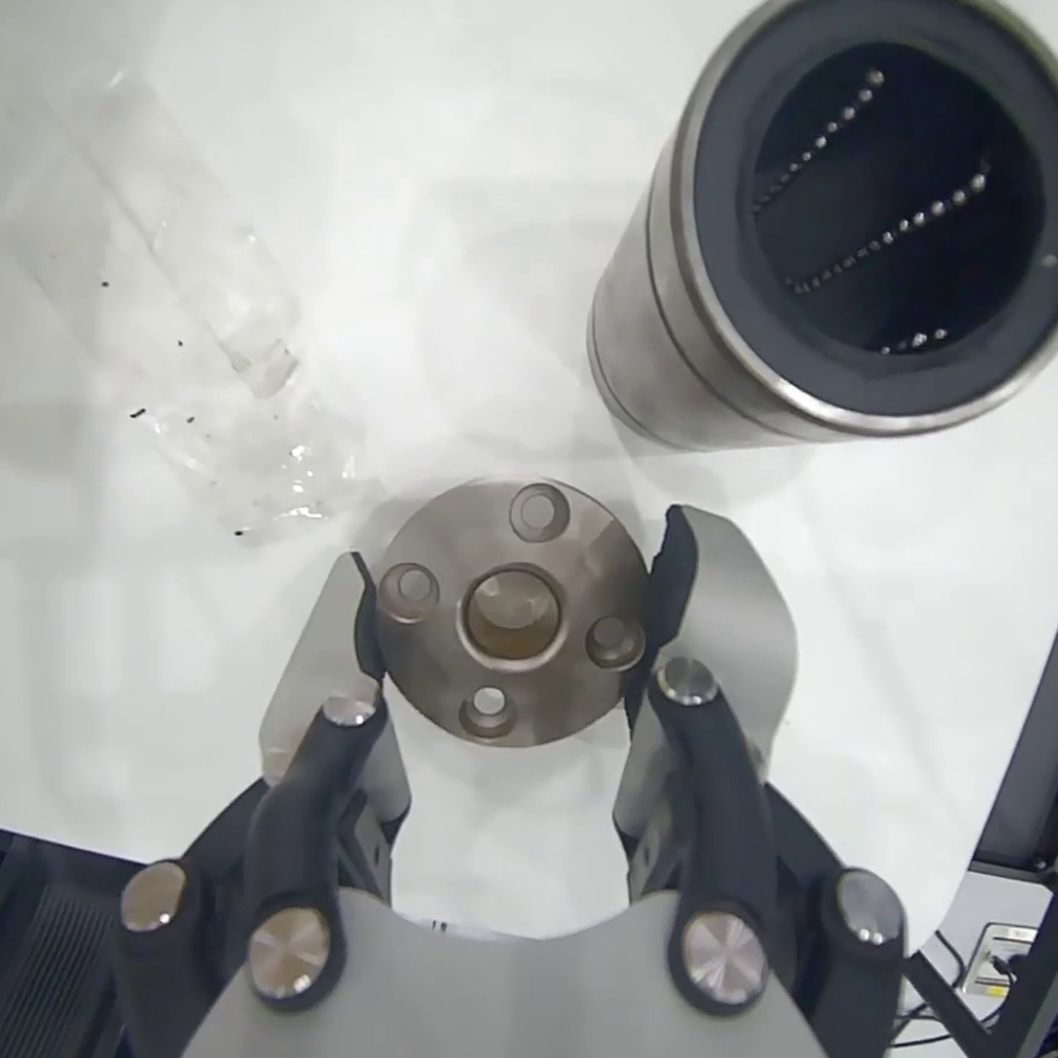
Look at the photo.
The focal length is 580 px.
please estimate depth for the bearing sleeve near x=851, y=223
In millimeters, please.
Maybe 87 mm.
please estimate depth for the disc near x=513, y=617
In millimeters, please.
Maybe 111 mm.
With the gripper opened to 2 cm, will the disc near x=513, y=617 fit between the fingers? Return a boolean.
false
